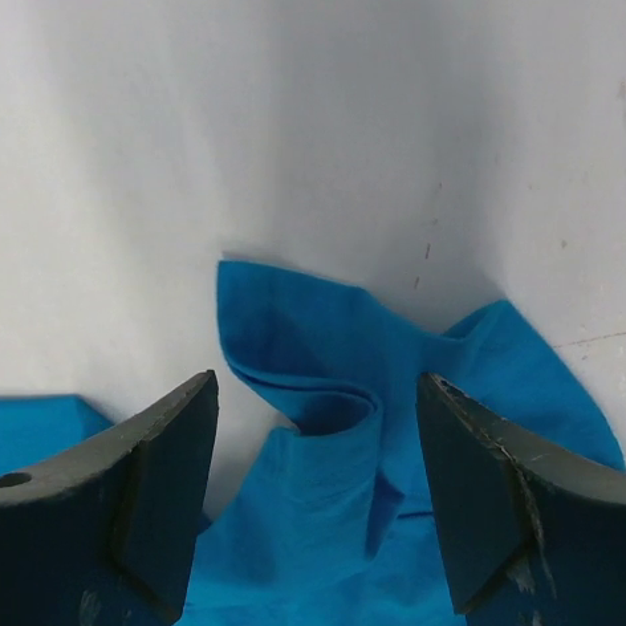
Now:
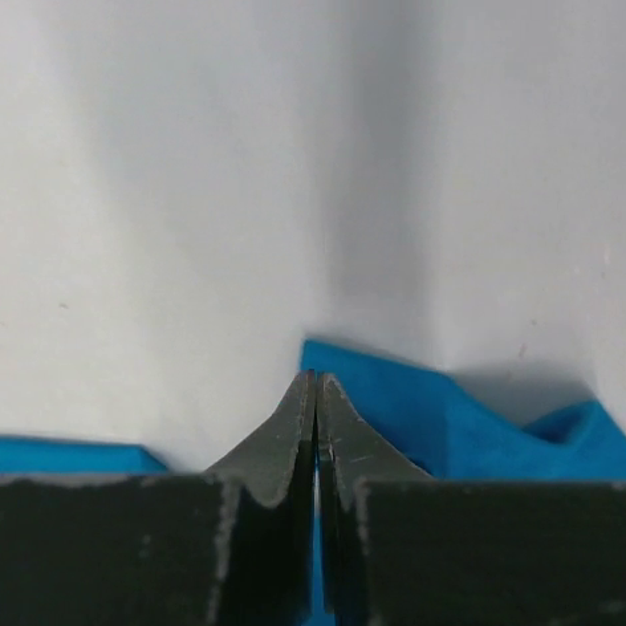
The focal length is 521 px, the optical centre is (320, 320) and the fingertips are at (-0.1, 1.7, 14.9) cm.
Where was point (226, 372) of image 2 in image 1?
[149, 306]
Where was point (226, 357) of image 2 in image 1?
[147, 290]
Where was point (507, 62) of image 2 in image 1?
out of view
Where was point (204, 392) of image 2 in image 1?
[130, 330]
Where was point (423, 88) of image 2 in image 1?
out of view
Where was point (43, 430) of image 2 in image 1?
out of view
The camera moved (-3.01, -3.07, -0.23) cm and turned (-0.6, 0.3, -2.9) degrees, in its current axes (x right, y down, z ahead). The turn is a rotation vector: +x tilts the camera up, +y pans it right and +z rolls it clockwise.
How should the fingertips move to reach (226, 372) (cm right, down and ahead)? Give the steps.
In image 1: (149, 306)
Lens distortion: small
Without the rotation = (149, 306) rotated by (0.6, -0.3, 2.9) degrees = (147, 292)
Parallax in y = 292 - 372 = -80 px
Pixels from centre = 292 - 320 = -28 px
Depth = (focal length · move down - pixels from centre · move ahead) / parallax = (521 · (-3.07) - (-28) · (-0.23)) / (-80) = (-1599.47 - 6.44) / (-80) = -1605.91 / (-80) = 20.1 cm
Right of the camera = (x - centre x) · depth / focal length = (226 - 320) · 20.1 / 521 = -3.6 cm
Down from the camera = (y - centre y) · depth / focal length = (372 - 320) · 20.1 / 521 = 2.0 cm
Offset = (right, down, depth) - fingertips = (-3.6, 2.0, 20.1) - (-0.1, 1.7, 14.9) = (-3.5, 0.3, 5.2) cm
If I closed now, would that point be between the fingertips? no
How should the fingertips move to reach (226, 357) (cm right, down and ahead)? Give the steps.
In image 1: (147, 290)
Lens distortion: small
Without the rotation = (147, 290) rotated by (0.6, -0.3, 2.9) degrees = (146, 276)
Parallax in y = 276 - 357 = -81 px
Pixels from centre = 276 - 320 = -44 px
Depth = (focal length · move down - pixels from centre · move ahead) / parallax = (521 · (-3.07) - (-44) · (-0.23)) / (-81) = (-1599.47 - 10.12) / (-81) = -1609.59 / (-81) = 19.9 cm
Right of the camera = (x - centre x) · depth / focal length = (226 - 320) · 19.9 / 521 = -3.6 cm
Down from the camera = (y - centre y) · depth / focal length = (357 - 320) · 19.9 / 521 = 1.4 cm
Offset = (right, down, depth) - fingertips = (-3.6, 1.4, 19.9) - (-0.1, 1.7, 14.9) = (-3.5, -0.3, 5.0) cm
If I closed now, would that point be between the fingertips? no
